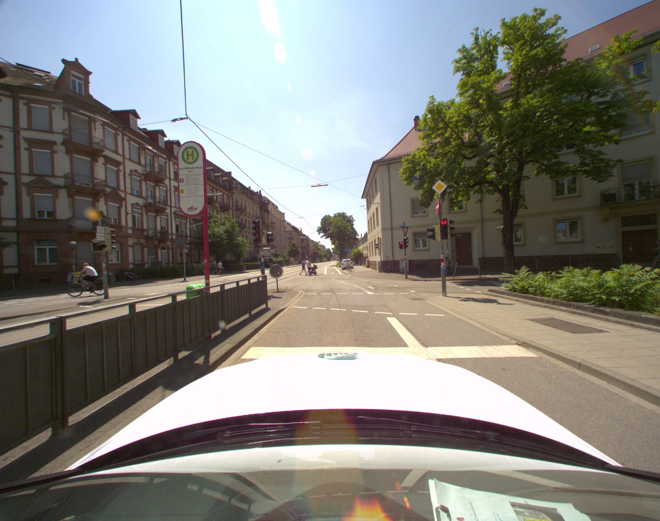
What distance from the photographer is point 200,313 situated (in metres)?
4.16

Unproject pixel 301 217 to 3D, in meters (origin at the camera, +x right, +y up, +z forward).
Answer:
(-3.31, 4.02, 24.42)

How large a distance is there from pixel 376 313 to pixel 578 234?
18.2m

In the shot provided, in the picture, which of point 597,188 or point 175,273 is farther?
point 175,273

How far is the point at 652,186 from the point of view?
546 inches

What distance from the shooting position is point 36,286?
1995 cm

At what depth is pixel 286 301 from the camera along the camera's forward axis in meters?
8.99

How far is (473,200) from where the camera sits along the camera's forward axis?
788 inches

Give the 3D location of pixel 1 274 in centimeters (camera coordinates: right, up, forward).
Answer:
(-2591, -117, 1920)

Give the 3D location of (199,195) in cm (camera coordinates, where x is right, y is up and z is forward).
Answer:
(-251, 117, 459)

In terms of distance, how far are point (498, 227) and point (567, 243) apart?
5387mm

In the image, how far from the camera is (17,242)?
1977 cm

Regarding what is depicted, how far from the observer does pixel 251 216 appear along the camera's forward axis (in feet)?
203

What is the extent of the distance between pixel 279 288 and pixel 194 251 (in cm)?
3101

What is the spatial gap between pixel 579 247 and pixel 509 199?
6.14 metres

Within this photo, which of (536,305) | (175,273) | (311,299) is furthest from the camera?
(175,273)

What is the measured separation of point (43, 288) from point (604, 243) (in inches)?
1571

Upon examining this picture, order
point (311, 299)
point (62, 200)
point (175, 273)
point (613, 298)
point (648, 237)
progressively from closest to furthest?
point (613, 298) < point (311, 299) < point (648, 237) < point (62, 200) < point (175, 273)

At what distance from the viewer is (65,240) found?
20.8 meters

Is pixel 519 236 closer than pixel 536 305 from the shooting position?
No

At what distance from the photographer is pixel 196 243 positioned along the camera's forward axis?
124ft

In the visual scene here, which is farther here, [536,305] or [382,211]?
[382,211]

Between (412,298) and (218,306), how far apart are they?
23.5 ft
